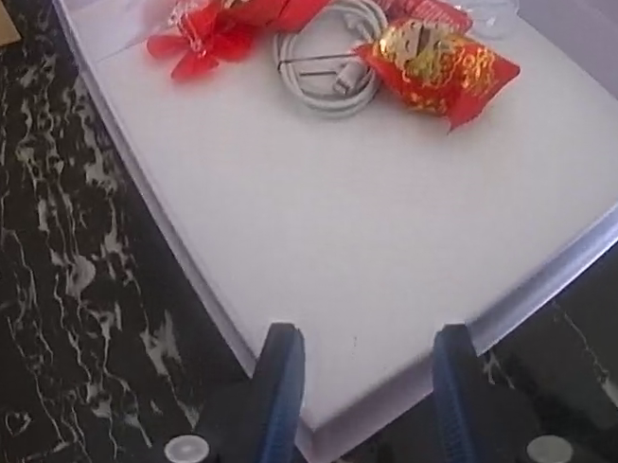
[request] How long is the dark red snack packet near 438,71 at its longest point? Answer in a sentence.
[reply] End to end, the dark red snack packet near 438,71 spans about 5.5 cm.
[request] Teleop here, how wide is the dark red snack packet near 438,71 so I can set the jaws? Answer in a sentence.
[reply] The breadth of the dark red snack packet near 438,71 is about 3.9 cm.
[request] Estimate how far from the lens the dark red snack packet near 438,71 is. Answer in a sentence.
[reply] The distance from the camera to the dark red snack packet near 438,71 is 24.1 cm.
